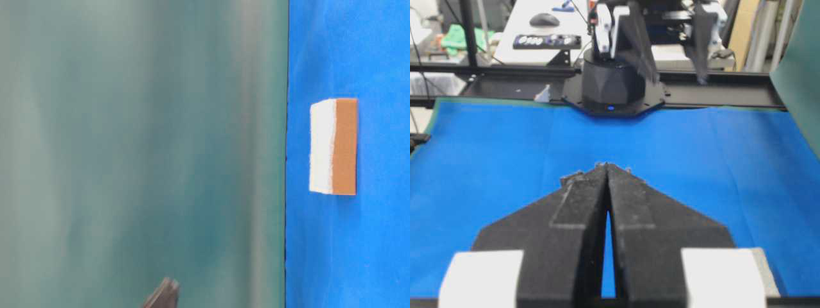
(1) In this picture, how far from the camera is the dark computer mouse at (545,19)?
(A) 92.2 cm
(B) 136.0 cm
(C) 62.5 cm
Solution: (B)
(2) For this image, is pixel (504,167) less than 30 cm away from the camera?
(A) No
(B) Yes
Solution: (A)
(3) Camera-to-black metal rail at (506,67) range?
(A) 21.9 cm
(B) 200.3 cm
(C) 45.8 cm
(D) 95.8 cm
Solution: (D)
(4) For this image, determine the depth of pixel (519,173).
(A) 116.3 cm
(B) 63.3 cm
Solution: (B)
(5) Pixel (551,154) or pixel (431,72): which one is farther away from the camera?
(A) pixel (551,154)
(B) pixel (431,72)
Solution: (B)
